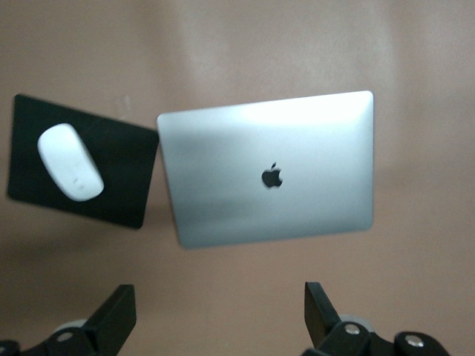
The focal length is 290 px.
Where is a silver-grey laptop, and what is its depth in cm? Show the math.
Location: (277, 170)
Opposite edges: (168, 182), (372, 159)
Size in the image = sqrt((372 - 168)**2 + (182 - 159)**2) = 205 px
Real size ~ 30.3 cm
Distance = focal length * real size / size in the image = 290 * 30.3 / 205 = 42.9 cm
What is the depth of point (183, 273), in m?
0.473
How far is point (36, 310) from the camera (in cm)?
48.8
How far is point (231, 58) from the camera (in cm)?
38.7
